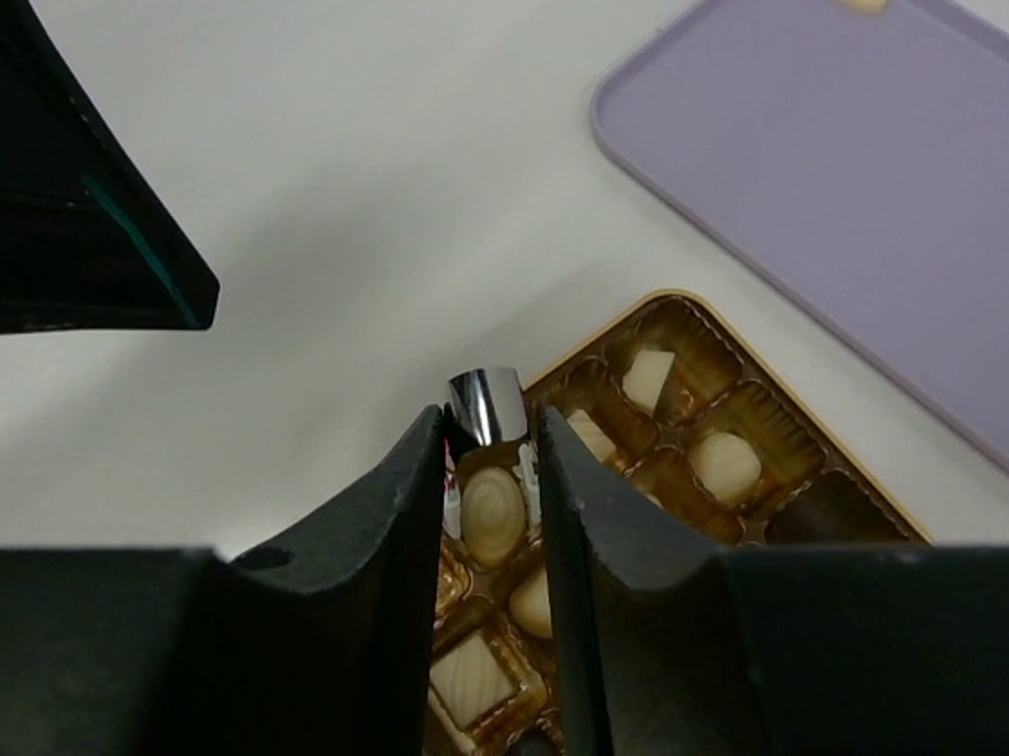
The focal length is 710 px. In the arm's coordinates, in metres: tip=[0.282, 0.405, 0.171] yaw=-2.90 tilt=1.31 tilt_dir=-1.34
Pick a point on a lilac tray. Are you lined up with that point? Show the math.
Lilac tray: at (885, 161)
Going straight down, the gripper lands at: (482, 540)
Error right in the picture ≈ 0.212 m
Error up in the picture ≈ 0.190 m
Picture right, in the arm's axes = (cos(yaw), sin(yaw)) = (cos(-2.90), sin(-2.90)) = (-0.971, -0.239)
Picture up, in the arm's axes = (-sin(yaw), cos(yaw)) = (0.239, -0.971)
Move = error right × picture right + error up × picture up = 0.212 × (-0.971, -0.239) + 0.190 × (0.239, -0.971) = (-0.160, -0.235) m
Target = tip + move = (0.282, 0.405) + (-0.160, -0.235) = (0.122, 0.170) m
Length of the move = √((-0.160)² + (-0.235)²) = 0.284 m
Lined up (within 0.02 m)? 0.284 ≥ 0.02, so no
